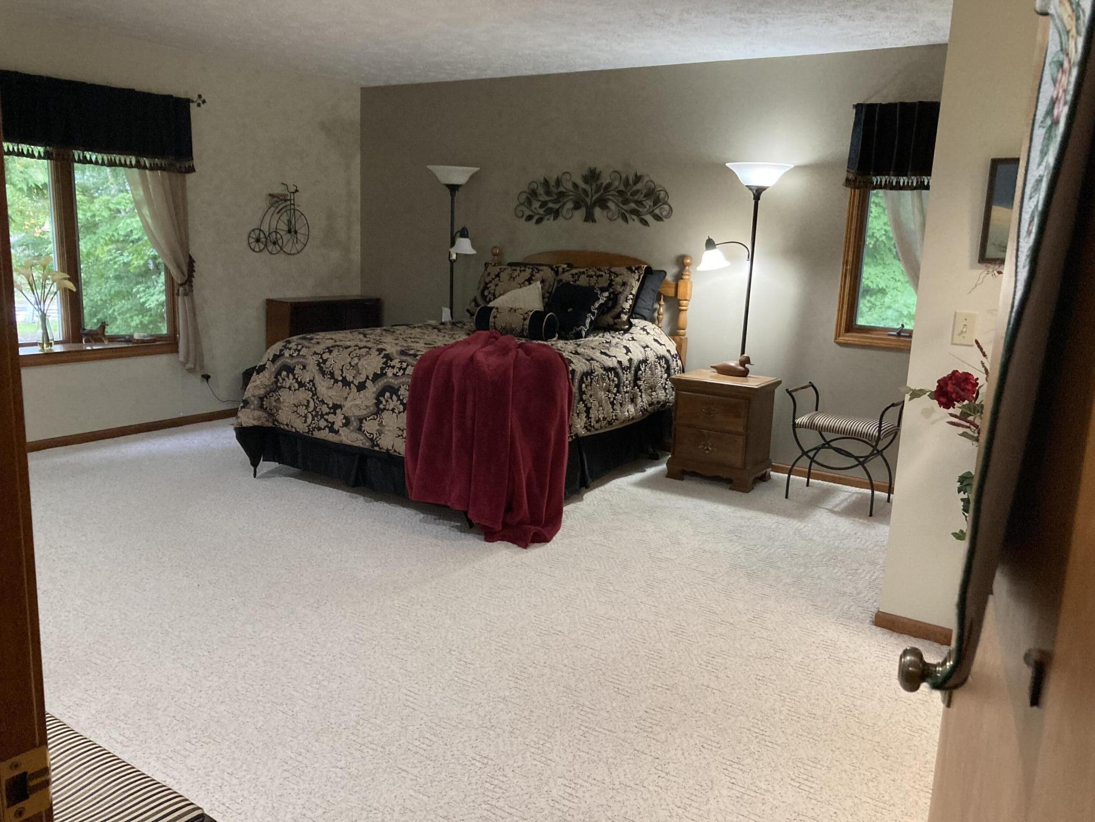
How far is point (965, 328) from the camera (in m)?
2.988
